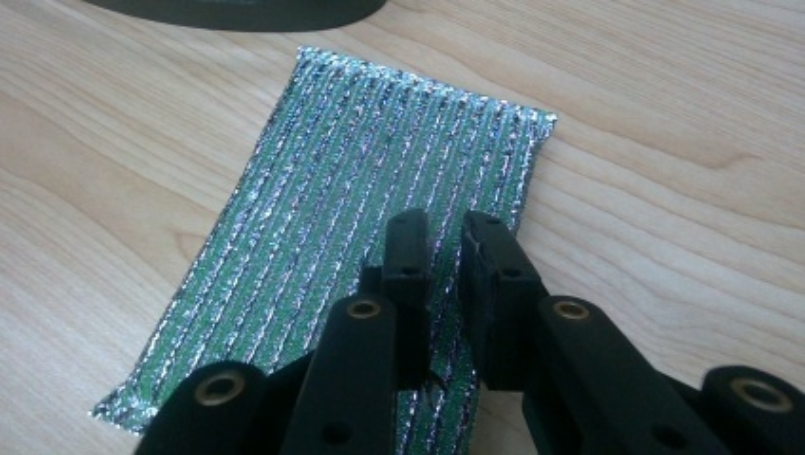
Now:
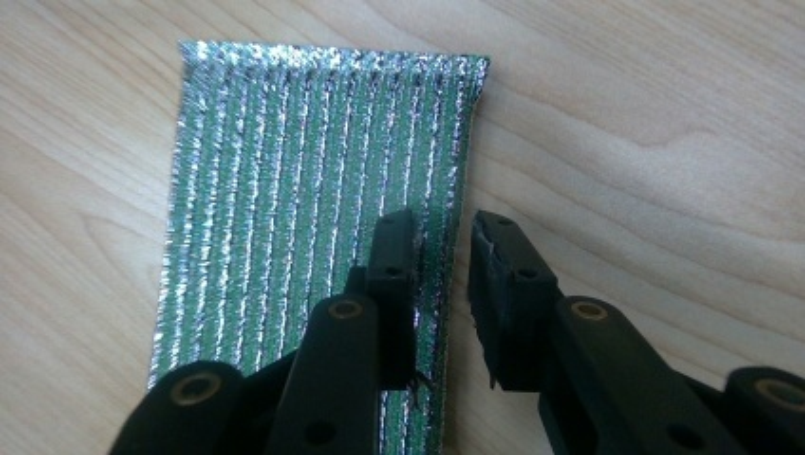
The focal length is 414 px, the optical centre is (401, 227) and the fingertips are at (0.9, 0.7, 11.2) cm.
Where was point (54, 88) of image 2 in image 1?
[165, 120]
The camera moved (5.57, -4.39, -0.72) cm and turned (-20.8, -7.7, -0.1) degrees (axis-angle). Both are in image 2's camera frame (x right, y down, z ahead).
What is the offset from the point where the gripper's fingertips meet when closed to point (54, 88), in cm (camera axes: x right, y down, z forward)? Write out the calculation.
Match in image 1: (165, 120)
Lens distortion: small
Without the rotation = (165, 120) rotated by (20.8, 7.7, 0.1) degrees = (201, -51)
Disparity in x = 201 - 54 = 147 px
Pixels from centre = 201 - 401 = -200 px
Depth = (focal length * move right - pixels from centre * move ahead) / disparity = (414 * 5.57 - (-200) * (-0.72)) / 147 = (2305.98 - 144) / 147 = 2161.98 / 147 = 14.7 cm
Right of the camera ~ -12.5 cm
Down from the camera ~ -5.0 cm
Offset = (right, down, depth) - fingertips = (-12.5, -5.0, 14.7) - (0.9, 0.7, 11.2) = (-13.4, -5.7, 3.5) cm
Is that point where the fingertips would close? no
